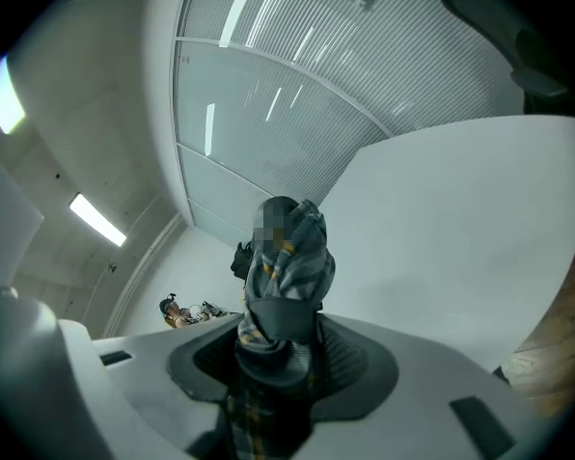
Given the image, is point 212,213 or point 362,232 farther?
point 212,213

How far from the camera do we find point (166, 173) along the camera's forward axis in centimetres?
166.1

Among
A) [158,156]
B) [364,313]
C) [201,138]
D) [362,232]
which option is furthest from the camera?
[158,156]

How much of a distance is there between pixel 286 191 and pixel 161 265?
2778mm

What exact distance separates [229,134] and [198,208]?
1521 mm

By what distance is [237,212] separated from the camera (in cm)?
187.7

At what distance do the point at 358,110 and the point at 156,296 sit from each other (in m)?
3.710

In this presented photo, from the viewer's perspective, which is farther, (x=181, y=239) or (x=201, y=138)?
(x=181, y=239)

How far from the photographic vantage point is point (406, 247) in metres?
0.233

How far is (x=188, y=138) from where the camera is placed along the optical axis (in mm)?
1162

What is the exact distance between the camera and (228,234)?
249.6 cm

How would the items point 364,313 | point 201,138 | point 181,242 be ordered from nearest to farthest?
point 364,313, point 201,138, point 181,242

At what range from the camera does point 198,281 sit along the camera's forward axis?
7.999 feet

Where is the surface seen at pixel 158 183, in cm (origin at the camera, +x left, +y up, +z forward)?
(216.8, 81.0, 193.2)

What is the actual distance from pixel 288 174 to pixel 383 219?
39.39 inches

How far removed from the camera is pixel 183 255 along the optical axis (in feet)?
8.146

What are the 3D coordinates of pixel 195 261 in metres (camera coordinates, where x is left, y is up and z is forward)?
(1.810, -0.614, 2.534)

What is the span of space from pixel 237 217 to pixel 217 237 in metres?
1.127

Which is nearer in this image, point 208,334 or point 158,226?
point 208,334

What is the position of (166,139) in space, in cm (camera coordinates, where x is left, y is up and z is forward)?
(134.8, 103.8, 120.7)

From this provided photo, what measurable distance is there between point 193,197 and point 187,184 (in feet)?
0.760

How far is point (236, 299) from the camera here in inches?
102.50

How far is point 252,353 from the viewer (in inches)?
2.57
